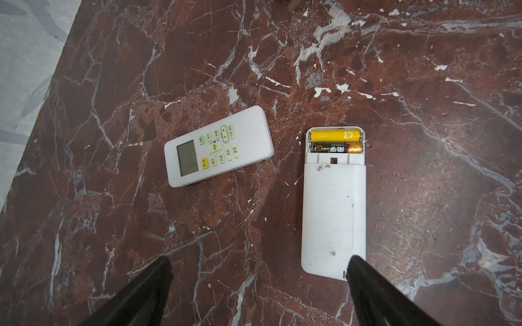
Q1. If the yellow battery at (334, 136) were exchanged with the white remote control, would the yellow battery at (334, 136) have to travel rightward in the camera's view?
A1. no

Q2. Of the black-and-gold battery at (321, 147) and the white remote control, how many sit further right in the photo than the white remote control: none or one?
A2. one

